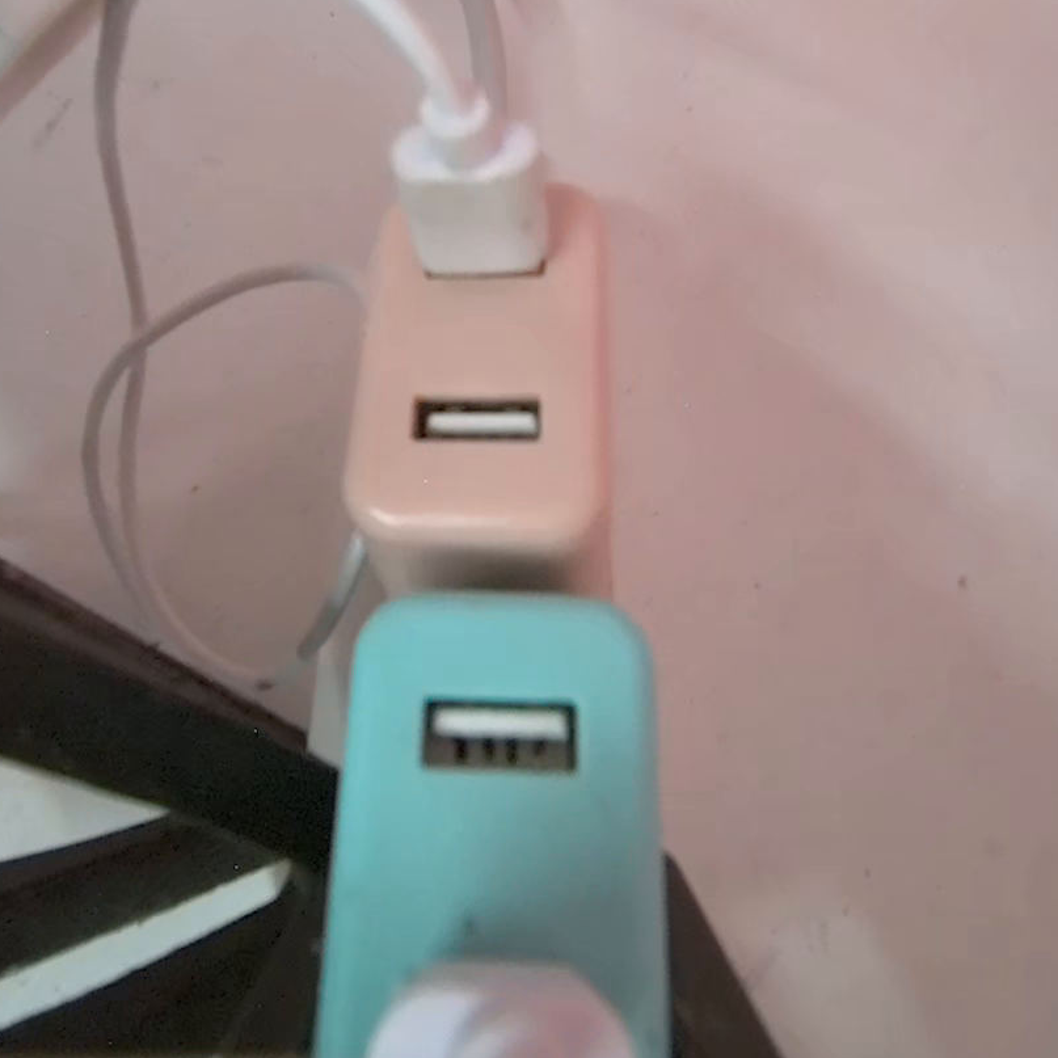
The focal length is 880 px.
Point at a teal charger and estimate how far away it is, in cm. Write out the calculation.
Pixel: (500, 792)
Endpoints: (329, 885), (662, 893)
Apparent size = sqrt((662 - 329)^2 + (893 - 885)^2) = 333 px
Real size: about 2.7 cm
Depth = focal length * real size / apparent size = 880 * 2.7 / 333 = 7.1 cm
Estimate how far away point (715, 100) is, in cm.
19.0
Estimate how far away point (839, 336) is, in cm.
16.2
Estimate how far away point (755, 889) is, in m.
0.128
